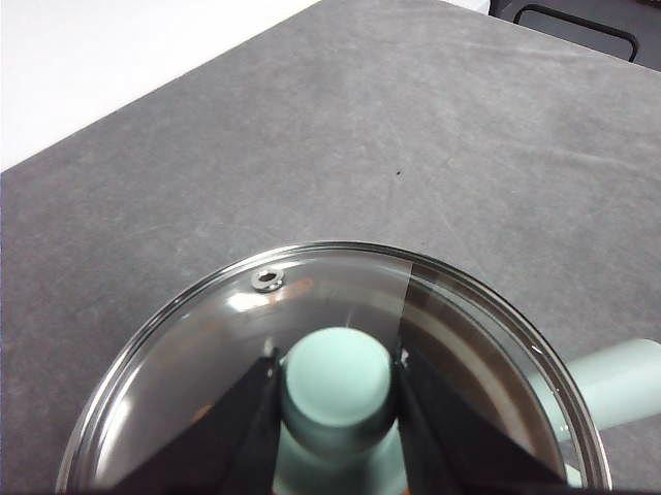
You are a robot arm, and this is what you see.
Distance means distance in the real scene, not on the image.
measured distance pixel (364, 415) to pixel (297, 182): 349 mm
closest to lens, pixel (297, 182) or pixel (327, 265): Pixel (327, 265)
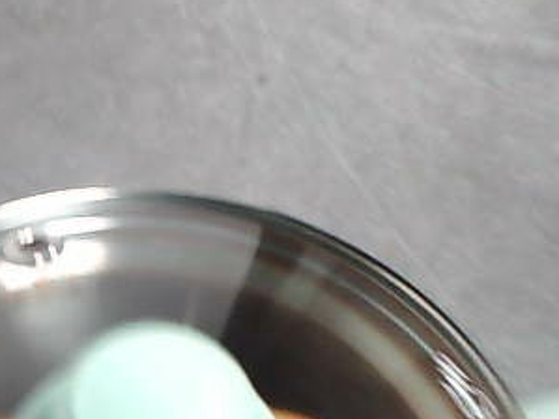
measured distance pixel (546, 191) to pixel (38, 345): 310 mm
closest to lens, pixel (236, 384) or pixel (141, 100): Pixel (236, 384)
